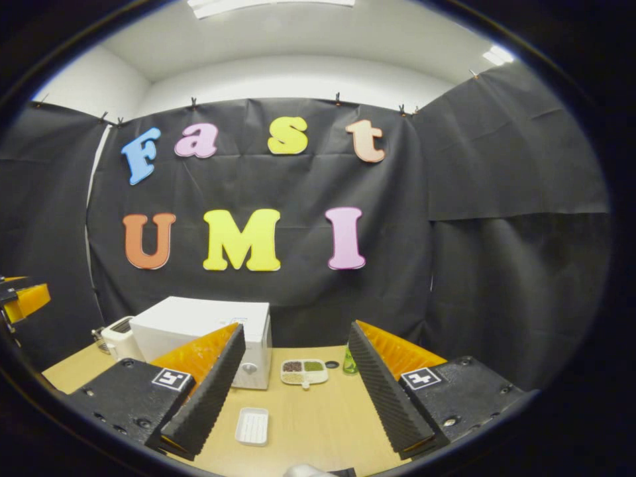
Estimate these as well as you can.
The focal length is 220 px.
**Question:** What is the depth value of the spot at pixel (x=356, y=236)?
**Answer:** 95.5 centimeters from the camera.

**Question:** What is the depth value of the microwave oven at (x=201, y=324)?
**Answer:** 47.2 centimeters from the camera.

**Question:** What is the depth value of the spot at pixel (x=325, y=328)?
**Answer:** 92.6 centimeters from the camera.

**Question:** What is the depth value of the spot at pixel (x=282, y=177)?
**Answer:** 93.5 centimeters from the camera.

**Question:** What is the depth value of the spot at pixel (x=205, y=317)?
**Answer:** 53.1 centimeters from the camera.

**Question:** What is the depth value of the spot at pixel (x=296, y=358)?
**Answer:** 69.2 centimeters from the camera.

